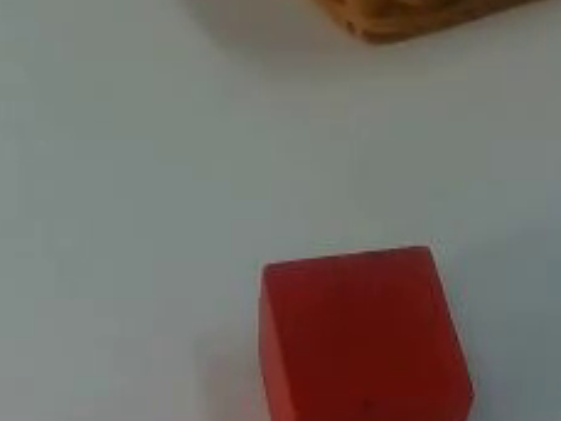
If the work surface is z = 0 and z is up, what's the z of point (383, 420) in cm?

Point (383, 420) is 4.0cm above the work surface.

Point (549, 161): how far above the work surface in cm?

Point (549, 161) is 0.0cm above the work surface.

